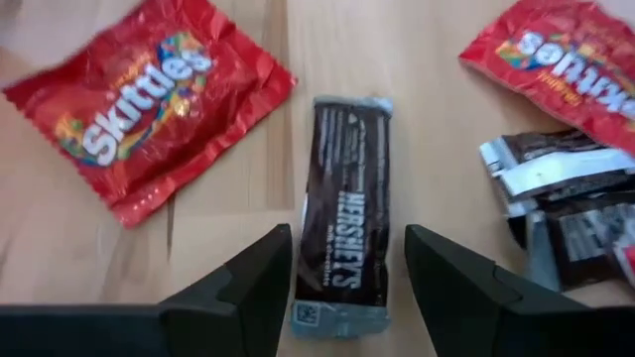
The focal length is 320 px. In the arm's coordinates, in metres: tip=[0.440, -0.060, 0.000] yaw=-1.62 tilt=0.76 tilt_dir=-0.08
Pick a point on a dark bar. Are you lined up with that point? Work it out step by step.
Dark bar: pixel (346, 228)
Where the gripper would land if it went straight down: (350, 237)
Gap right in the image ≈ -0.002 m
Gap up in the image ≈ 0.002 m
Image right, in the arm's axes = (cos(yaw), sin(yaw)) = (cos(-1.62), sin(-1.62)) = (-0.049, -0.999)
Image up, in the arm's axes = (-sin(yaw), cos(yaw)) = (0.999, -0.049)
Move = gap right * image right + gap up * image up = -0.002 * (-0.049, -0.999) + 0.002 * (0.999, -0.049) = (0.002, 0.002) m
Goal = tip + move = (0.440, -0.060) + (0.002, 0.002) = (0.442, -0.058) m
Length of the move = sqrt(0.002^2 + 0.002^2) = 0.003 m
Lined up (within 0.02 m)? 0.003 < 0.02, so yes
